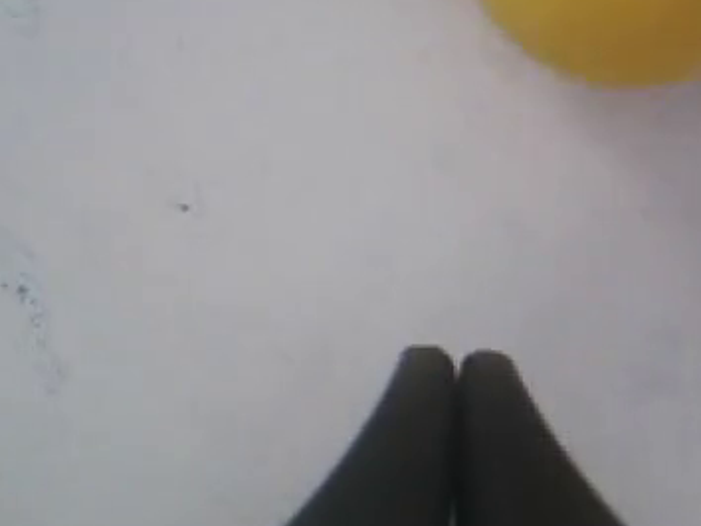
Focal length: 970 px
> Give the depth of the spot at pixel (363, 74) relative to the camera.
Approx. 190 mm.
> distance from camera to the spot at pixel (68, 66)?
Approx. 178 mm.
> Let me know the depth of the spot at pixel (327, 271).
Approx. 193 mm.
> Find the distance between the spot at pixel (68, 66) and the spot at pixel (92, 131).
Approx. 12 mm.
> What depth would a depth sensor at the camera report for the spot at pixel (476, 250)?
Approx. 200 mm.
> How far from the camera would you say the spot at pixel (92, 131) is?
Approx. 181 mm.
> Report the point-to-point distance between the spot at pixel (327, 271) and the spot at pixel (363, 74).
Approx. 39 mm.
